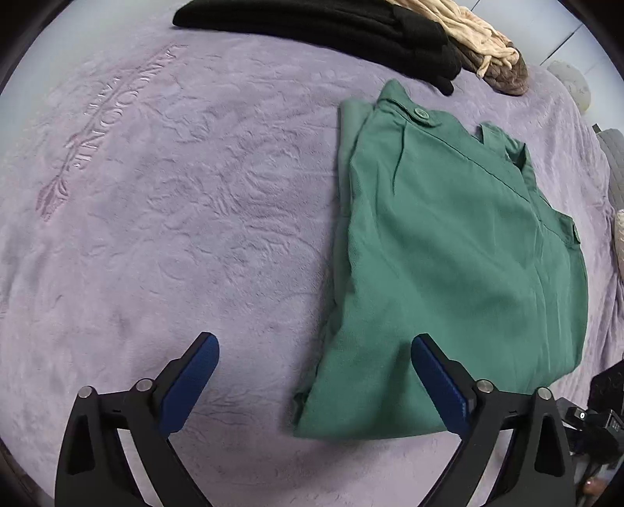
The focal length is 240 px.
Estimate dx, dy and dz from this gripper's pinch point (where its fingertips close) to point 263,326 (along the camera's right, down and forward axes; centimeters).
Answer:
(-3.0, 0.3, 1.2)

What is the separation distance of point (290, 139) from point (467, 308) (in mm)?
188

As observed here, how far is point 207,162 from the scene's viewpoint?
15.4 centimetres

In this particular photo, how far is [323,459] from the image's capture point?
128 mm

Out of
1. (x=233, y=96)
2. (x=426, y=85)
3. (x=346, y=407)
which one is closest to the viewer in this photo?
(x=346, y=407)

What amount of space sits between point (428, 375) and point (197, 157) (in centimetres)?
20.2

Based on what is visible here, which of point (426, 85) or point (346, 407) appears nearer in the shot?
point (346, 407)

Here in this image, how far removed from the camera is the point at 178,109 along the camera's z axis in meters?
0.158

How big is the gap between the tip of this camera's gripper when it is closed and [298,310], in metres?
0.021

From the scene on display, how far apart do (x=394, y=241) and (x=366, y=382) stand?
0.291 feet

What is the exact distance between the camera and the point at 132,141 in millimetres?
145

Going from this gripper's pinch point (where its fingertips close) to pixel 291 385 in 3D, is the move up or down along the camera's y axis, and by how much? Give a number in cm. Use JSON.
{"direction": "down", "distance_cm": 4.1}

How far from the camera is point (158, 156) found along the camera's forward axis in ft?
0.484

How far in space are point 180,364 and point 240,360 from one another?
0.057m

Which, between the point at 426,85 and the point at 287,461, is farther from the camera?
the point at 426,85

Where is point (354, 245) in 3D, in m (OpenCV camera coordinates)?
(0.024, -0.011, 0.138)

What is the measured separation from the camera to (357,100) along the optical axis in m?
0.180

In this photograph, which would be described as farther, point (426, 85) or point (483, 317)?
point (426, 85)

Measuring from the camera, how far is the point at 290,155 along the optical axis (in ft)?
0.553

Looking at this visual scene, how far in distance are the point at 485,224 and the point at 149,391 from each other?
247mm

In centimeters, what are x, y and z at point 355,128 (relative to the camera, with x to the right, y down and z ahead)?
(3.5, -10.8, 16.7)

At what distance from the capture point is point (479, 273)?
5.88 inches

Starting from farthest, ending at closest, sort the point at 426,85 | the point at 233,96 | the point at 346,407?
the point at 426,85
the point at 233,96
the point at 346,407

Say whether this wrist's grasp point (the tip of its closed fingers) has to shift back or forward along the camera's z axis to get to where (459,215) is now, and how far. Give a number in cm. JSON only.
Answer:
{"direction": "forward", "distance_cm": 3.6}

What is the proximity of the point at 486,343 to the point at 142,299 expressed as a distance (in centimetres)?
25.1

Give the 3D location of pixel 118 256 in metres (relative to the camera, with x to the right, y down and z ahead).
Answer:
(-0.136, -0.006, 0.129)

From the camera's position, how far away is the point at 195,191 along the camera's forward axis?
0.489 ft
